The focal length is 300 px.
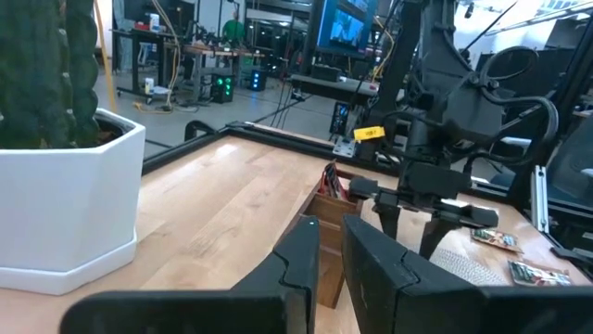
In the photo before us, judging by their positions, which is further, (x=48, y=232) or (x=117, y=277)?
(x=117, y=277)

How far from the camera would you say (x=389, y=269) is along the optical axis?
0.066 metres

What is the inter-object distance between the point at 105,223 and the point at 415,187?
0.321 meters

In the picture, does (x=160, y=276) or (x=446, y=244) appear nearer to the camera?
(x=160, y=276)

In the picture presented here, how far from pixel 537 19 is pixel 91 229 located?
4.820 m

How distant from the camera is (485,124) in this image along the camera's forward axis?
31.4cm

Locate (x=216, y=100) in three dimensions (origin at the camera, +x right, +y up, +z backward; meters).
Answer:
(-1.109, 0.930, -4.020)

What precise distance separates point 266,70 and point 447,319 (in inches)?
179.77

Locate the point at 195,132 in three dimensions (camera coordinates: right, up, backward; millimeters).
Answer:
(-255, 93, -734)

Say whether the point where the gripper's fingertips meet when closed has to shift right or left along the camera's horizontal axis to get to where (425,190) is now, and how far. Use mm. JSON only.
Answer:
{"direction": "right", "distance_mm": 132}

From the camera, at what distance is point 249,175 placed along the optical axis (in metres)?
0.579

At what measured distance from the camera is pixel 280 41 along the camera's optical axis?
13.814 feet

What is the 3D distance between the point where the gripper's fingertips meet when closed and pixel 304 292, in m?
0.053

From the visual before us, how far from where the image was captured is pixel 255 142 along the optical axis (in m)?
0.773

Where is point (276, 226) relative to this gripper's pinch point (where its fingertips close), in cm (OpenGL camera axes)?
(-4.3, -6.3, -32.6)

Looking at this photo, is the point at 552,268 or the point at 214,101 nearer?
the point at 552,268

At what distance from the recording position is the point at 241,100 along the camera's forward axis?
4367 millimetres

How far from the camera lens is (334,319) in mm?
299

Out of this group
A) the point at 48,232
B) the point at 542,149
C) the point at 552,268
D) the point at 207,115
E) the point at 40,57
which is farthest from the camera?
the point at 207,115

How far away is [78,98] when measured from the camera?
0.257 m

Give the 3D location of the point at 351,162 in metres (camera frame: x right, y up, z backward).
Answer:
(0.130, 0.018, -0.746)

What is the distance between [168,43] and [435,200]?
4035 mm

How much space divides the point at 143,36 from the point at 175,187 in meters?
3.871

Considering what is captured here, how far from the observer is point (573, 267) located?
0.475 meters

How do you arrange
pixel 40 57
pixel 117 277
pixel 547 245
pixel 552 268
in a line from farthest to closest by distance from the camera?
1. pixel 547 245
2. pixel 552 268
3. pixel 117 277
4. pixel 40 57

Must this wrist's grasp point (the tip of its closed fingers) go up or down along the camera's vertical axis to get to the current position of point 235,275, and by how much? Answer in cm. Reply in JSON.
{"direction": "down", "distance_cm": 9.7}
